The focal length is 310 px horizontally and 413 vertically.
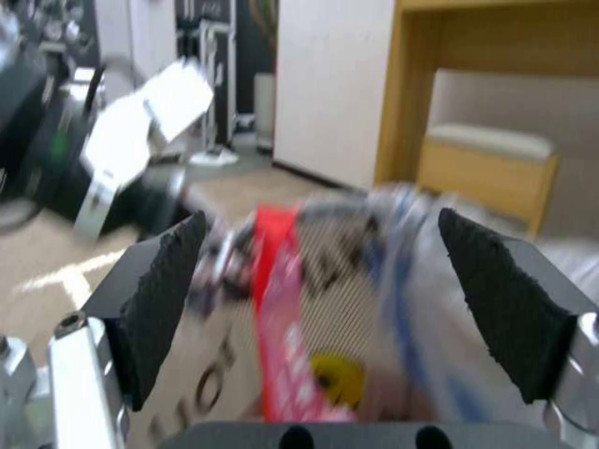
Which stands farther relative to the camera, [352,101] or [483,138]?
[352,101]

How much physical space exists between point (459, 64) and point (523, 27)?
22.7cm

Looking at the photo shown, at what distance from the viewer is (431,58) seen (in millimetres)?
1274

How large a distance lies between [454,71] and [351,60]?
2.063ft

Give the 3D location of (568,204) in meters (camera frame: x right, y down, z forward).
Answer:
(1.051, -0.058, 1.199)

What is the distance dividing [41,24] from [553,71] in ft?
10.406

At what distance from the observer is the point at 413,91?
4.044ft

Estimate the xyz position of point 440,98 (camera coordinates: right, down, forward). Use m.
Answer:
(0.652, -0.444, 1.423)

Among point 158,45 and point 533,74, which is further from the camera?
point 158,45

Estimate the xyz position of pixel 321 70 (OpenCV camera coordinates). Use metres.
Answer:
(0.125, -0.727, 1.910)

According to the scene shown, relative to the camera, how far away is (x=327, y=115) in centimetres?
192.0

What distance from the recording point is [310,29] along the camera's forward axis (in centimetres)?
192.2

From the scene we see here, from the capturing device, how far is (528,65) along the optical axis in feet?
3.658

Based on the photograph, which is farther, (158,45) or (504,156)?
(158,45)

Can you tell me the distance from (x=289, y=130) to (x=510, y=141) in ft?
4.877

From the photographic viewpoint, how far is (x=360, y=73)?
1736mm

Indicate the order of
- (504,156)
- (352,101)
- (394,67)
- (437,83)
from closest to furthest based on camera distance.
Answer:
(504,156) < (394,67) < (437,83) < (352,101)

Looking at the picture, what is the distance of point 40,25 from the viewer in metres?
2.279

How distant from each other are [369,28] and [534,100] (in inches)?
32.82

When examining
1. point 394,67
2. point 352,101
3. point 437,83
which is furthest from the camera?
point 352,101

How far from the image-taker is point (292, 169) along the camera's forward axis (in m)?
2.184

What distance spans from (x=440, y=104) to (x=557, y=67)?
17.33 inches

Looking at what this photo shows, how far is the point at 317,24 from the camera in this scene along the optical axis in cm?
187.9
